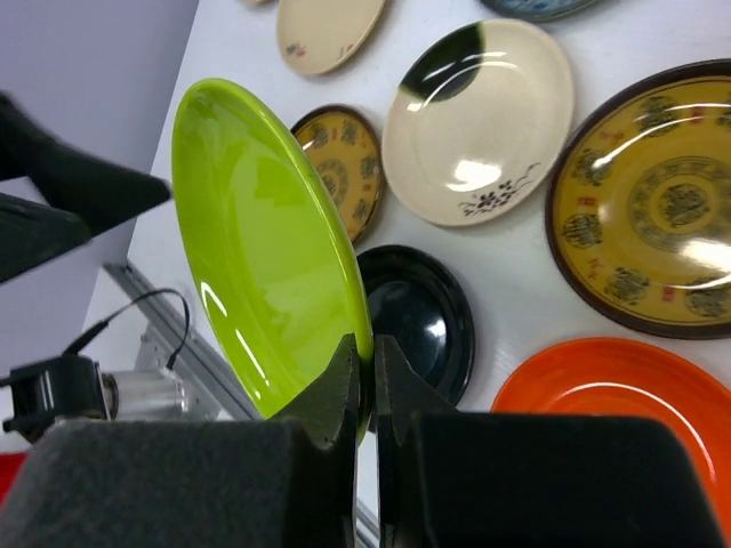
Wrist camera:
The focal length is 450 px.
> Find the lime green plate. Give the pixel, then the depth in centimeters.
[263, 251], 20 cm
